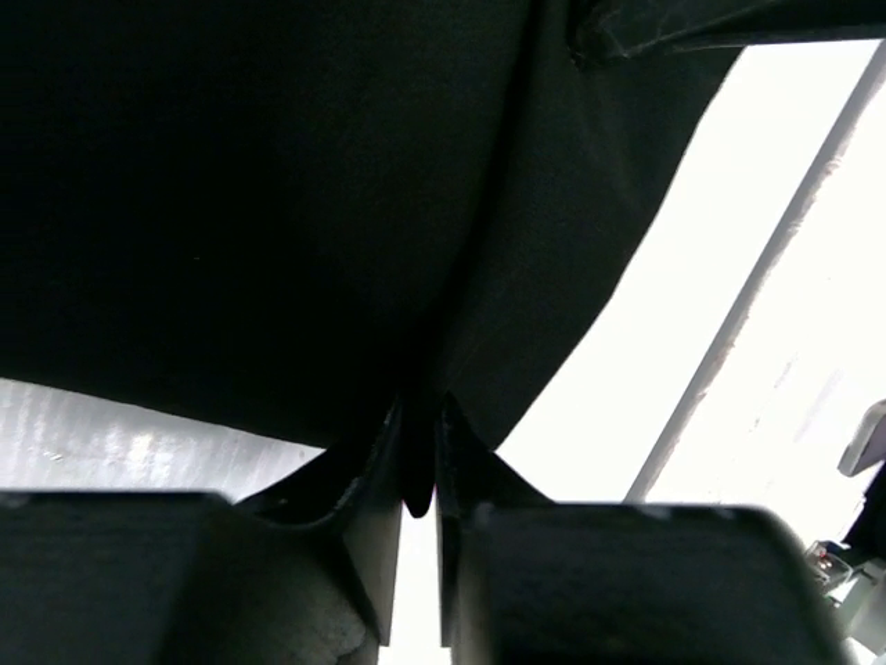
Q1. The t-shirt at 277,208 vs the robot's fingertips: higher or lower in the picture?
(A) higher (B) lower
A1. (A) higher

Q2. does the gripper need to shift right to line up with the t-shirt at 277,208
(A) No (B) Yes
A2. (A) No

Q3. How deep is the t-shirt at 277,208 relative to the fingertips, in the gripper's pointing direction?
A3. 0.015 m

